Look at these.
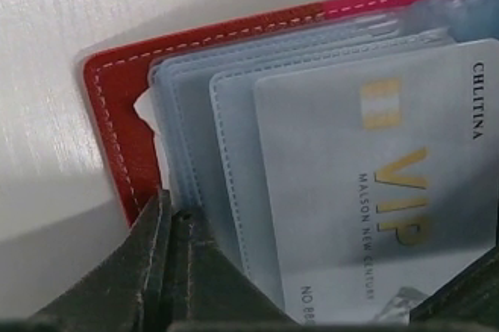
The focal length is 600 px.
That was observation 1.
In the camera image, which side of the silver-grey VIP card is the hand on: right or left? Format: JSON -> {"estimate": "left"}
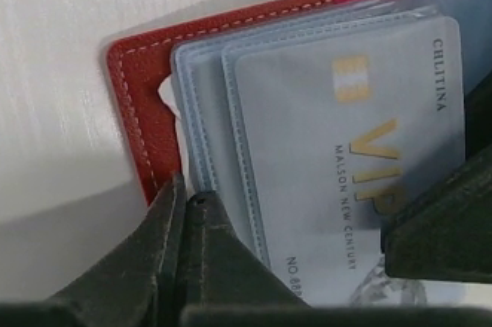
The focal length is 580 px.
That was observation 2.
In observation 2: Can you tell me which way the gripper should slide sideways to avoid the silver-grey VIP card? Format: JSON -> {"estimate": "left"}
